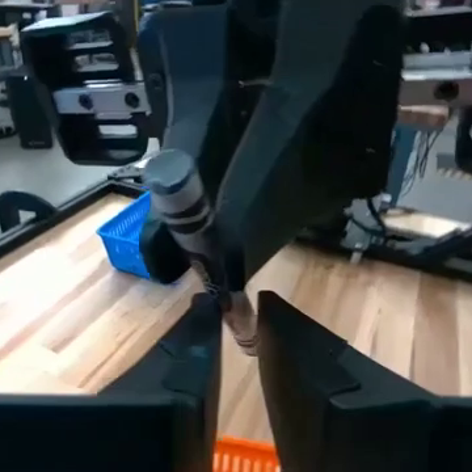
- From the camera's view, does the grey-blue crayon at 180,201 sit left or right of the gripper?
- Left
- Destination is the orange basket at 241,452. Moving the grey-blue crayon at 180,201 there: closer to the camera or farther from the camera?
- Farther
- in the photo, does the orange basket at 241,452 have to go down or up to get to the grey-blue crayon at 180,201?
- Up
